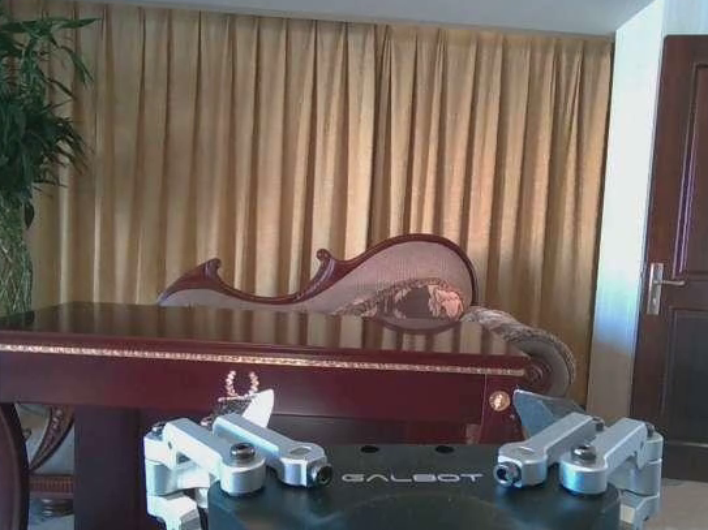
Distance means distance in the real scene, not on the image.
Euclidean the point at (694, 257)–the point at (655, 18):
115 centimetres
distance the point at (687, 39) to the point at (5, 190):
323 centimetres
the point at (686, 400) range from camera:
228 centimetres
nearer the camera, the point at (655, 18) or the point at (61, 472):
the point at (61, 472)
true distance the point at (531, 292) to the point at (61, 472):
268 centimetres
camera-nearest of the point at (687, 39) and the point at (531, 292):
the point at (687, 39)
